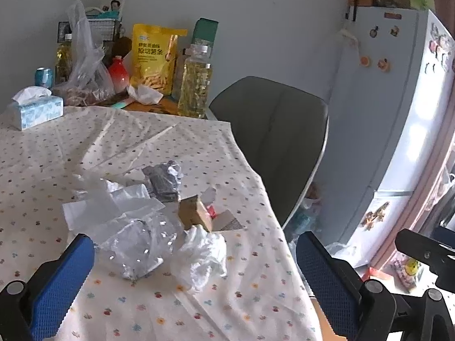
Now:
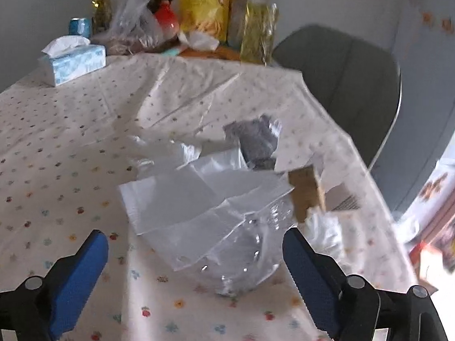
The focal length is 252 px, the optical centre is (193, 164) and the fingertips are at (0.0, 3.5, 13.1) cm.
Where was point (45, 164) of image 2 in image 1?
[14, 191]
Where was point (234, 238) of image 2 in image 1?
[133, 239]
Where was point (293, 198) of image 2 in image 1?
[180, 218]
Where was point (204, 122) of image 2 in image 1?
[133, 166]
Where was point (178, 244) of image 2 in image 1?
[93, 237]
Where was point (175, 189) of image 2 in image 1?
[97, 207]
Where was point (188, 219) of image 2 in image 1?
[101, 223]
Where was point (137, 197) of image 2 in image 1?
[73, 211]
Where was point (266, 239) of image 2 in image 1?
[154, 242]
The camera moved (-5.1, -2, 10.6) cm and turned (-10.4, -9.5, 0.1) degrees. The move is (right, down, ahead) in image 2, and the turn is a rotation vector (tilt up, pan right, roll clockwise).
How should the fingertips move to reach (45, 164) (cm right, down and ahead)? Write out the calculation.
Same point in image 1: (14, 191)
Lens distortion: too large to triangulate
Depth by eye ≈ 26.2 cm
Right of the camera ≈ -17.6 cm
Down from the camera ≈ 0.0 cm
From the fingertips = (right, down, depth) − fingertips = (-17.6, 0.0, 26.2) − (0.0, 3.5, 13.1) = (-17.6, -3.5, 13.1) cm
Between the fingers? no
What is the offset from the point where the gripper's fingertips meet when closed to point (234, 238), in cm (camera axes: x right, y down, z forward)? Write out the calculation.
Same point in image 1: (133, 239)
Lens distortion: too large to triangulate
Depth by eye ≈ 17.8 cm
Right of the camera ≈ 3.0 cm
Down from the camera ≈ 5.5 cm
From the fingertips = (right, down, depth) − fingertips = (3.0, 5.5, 17.8) − (0.0, 3.5, 13.1) = (3.0, 2.0, 4.7) cm
Between the fingers? no
